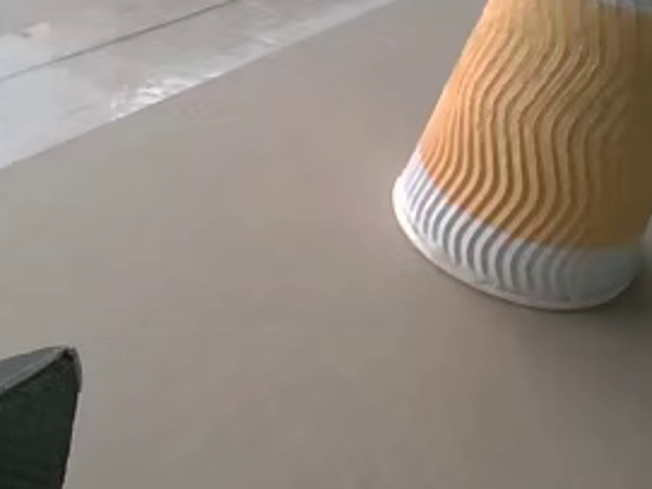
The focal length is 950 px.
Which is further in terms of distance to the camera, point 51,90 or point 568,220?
point 51,90

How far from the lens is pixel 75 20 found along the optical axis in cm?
34.1

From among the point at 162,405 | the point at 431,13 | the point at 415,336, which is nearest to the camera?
the point at 162,405

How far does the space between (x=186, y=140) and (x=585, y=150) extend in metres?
0.120

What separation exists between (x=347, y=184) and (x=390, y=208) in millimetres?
16

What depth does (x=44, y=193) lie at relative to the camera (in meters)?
0.259

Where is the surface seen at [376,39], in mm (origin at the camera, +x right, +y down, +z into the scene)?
(20, -78, 371)

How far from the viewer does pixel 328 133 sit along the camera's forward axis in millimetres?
311

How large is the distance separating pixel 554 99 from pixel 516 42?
0.017 m

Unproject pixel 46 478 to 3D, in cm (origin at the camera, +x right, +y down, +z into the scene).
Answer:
(-2.7, 2.3, 9.0)

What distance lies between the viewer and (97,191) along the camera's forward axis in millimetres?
265

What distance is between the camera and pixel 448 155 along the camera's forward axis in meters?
0.259

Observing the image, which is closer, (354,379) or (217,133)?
(354,379)

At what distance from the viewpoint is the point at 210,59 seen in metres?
0.337

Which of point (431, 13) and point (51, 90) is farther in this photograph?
point (431, 13)

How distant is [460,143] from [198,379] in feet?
0.311

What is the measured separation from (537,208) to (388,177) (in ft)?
0.204

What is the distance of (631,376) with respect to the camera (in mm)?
244

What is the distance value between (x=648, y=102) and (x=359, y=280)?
0.086m

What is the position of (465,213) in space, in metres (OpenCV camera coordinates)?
(0.038, -0.008, 0.258)

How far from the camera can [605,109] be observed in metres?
0.233

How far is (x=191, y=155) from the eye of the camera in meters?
0.287

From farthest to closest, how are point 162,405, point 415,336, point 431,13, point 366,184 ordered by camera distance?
point 431,13
point 366,184
point 415,336
point 162,405
